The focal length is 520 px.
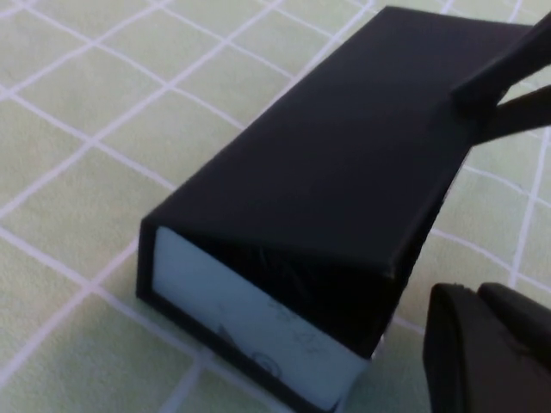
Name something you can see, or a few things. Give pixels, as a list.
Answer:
- glasses case [337, 164]

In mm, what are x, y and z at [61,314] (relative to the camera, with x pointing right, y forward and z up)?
(-61, 152, -28)

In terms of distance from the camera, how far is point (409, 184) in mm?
139

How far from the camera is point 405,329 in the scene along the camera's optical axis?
6.94 inches

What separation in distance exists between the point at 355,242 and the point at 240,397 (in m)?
0.059

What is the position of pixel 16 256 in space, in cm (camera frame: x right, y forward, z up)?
(-7.7, 16.0, -1.2)

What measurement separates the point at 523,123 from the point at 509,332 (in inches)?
3.07

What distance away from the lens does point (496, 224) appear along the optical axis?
22.1 centimetres

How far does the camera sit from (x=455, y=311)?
10.3 centimetres

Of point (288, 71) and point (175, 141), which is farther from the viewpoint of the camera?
point (288, 71)

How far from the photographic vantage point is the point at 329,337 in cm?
12.5

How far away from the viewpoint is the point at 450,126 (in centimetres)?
15.9

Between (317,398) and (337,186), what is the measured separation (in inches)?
2.26

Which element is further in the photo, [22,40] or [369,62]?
[22,40]

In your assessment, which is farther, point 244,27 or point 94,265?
point 244,27

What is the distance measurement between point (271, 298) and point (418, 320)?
0.240 ft

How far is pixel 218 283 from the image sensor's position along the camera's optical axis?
0.450 ft

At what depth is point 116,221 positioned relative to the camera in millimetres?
176
